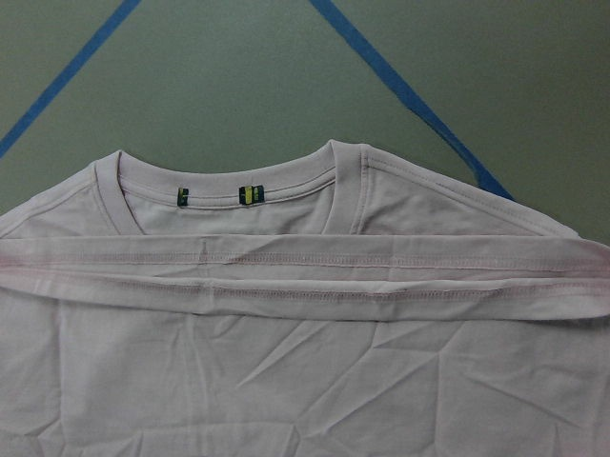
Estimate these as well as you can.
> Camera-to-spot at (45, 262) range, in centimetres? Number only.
33.2
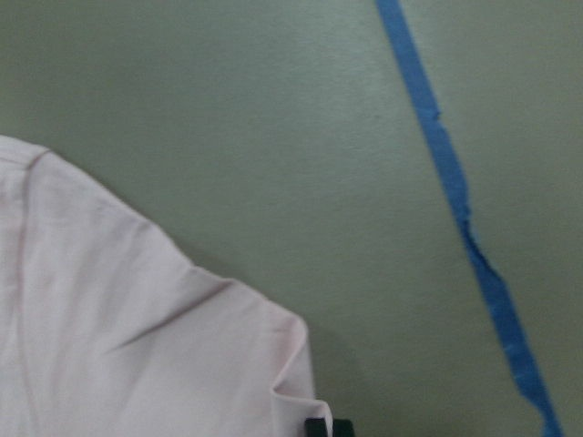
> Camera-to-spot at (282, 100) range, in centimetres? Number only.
19.1
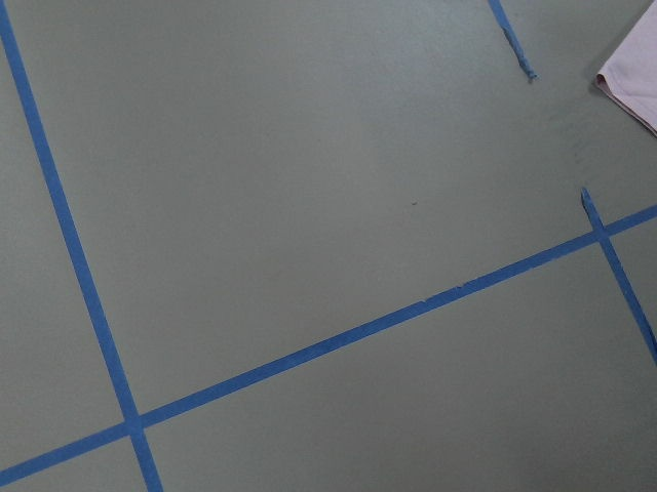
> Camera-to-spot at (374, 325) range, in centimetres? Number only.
37.6
